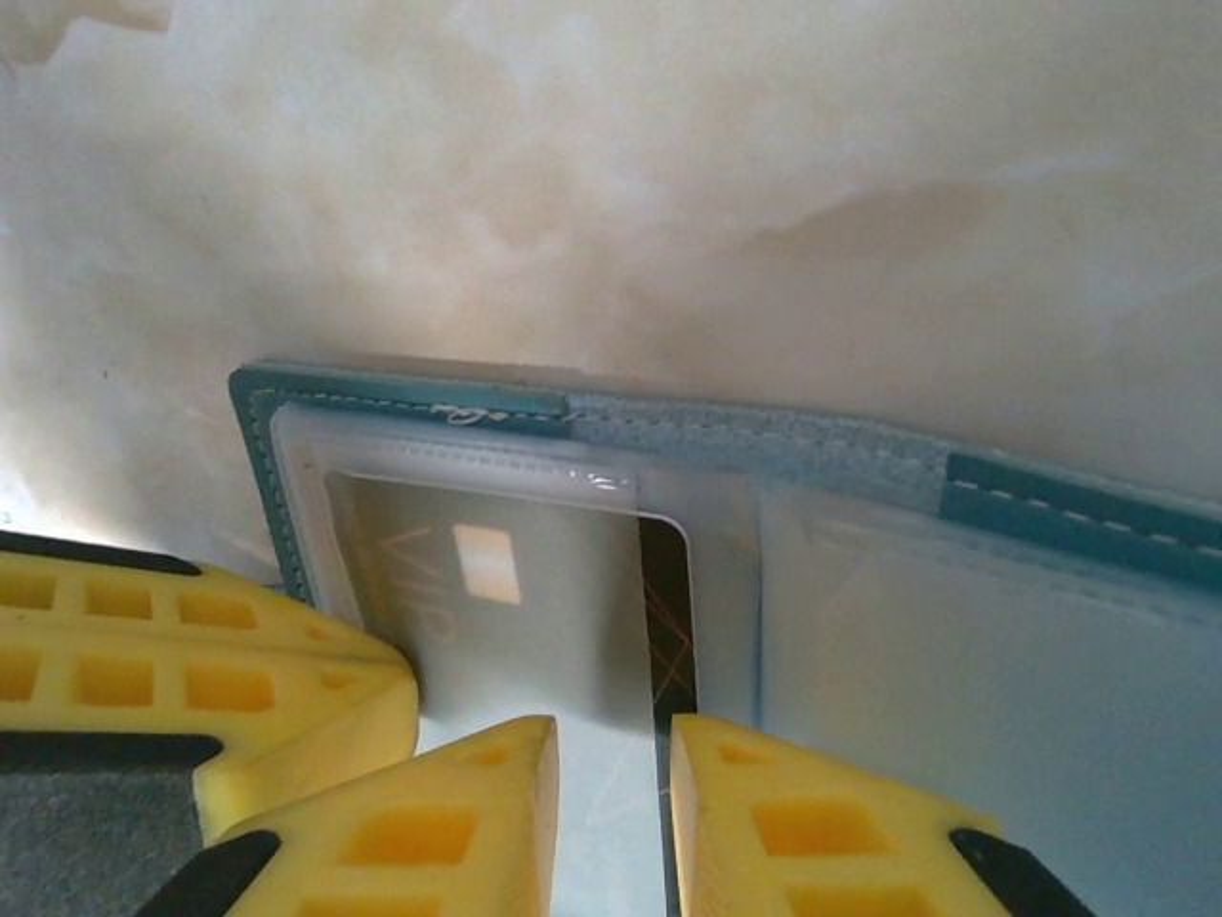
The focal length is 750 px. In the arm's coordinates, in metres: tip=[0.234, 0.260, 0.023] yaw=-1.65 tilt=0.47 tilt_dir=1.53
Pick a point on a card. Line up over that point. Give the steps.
Card: pixel (667, 612)
Going straight down, the gripper lands at: (672, 663)
Offset right in the picture ≈ -0.001 m
Offset up in the picture ≈ 0.008 m
Picture right, in the arm's axes = (cos(yaw), sin(yaw)) = (cos(-1.65), sin(-1.65)) = (-0.079, -0.997)
Picture up, in the arm's axes = (-sin(yaw), cos(yaw)) = (0.997, -0.079)
Move = offset right × picture right + offset up × picture up = -0.001 × (-0.079, -0.997) + 0.008 × (0.997, -0.079) = (0.008, 0.000) m
Goal = tip + move = (0.234, 0.260) + (0.008, 0.000) = (0.242, 0.260) m
Distance to move = √(0.008² + 0.000²) = 0.008 m
Already lined up (within 0.02 m)? 0.008 < 0.02, so yes
